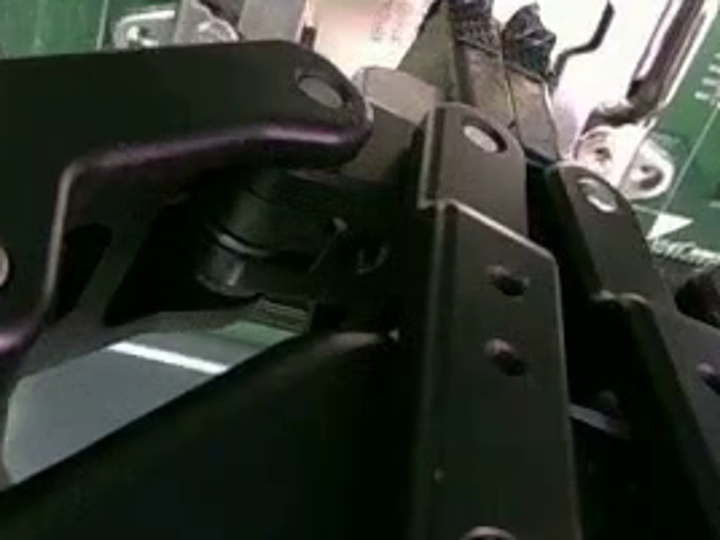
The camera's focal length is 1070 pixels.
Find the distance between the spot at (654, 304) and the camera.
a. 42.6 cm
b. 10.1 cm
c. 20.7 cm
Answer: b. 10.1 cm
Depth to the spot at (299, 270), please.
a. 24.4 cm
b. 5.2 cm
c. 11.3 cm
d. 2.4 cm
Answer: c. 11.3 cm
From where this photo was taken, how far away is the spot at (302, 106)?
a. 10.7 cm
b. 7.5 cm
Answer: a. 10.7 cm
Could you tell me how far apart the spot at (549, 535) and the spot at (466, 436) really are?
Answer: 0.8 cm.
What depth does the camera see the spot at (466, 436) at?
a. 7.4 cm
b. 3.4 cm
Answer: a. 7.4 cm
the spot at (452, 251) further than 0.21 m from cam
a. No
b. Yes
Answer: a. No
